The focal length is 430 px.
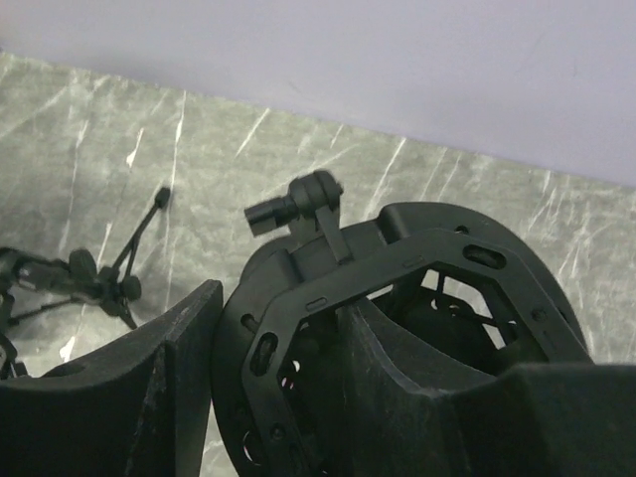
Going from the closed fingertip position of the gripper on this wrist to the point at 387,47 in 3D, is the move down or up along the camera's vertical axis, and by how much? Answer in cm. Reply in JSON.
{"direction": "up", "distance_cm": 17.5}

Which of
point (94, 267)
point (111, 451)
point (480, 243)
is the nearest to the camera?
point (111, 451)

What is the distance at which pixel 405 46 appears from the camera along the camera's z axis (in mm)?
351

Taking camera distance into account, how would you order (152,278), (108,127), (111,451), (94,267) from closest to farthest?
(111,451)
(94,267)
(152,278)
(108,127)

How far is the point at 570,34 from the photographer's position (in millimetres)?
313

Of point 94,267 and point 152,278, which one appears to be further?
point 152,278

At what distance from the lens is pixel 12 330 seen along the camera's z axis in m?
0.380

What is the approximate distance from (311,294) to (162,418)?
0.196 feet

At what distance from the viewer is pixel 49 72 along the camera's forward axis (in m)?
0.446

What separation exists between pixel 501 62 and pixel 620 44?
7.7 cm

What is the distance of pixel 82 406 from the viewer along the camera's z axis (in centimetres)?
5.4

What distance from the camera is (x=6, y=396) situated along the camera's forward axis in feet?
0.135

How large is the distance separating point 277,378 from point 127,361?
0.059 metres

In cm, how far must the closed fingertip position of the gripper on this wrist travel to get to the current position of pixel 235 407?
4.0

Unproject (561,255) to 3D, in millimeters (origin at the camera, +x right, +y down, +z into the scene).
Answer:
(251, 18, 455)

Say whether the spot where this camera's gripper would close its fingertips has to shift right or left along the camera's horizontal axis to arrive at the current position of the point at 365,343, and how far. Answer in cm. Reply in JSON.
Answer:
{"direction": "right", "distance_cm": 2.3}

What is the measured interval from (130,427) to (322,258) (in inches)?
3.39

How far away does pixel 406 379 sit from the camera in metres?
0.068

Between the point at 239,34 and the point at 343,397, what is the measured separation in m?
0.337

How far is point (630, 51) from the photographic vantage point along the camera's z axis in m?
0.317

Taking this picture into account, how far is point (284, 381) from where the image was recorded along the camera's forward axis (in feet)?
0.444

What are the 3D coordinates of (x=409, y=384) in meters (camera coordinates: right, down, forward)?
(0.013, 0.021, 0.064)

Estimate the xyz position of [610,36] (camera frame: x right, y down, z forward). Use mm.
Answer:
(205, -142, 309)

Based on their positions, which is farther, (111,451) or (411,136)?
(411,136)

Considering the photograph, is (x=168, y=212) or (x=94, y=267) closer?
(x=94, y=267)

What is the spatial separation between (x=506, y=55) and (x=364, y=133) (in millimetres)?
161

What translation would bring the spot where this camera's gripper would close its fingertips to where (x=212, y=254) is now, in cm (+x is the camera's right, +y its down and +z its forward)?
(-9.0, -0.2, 26.8)
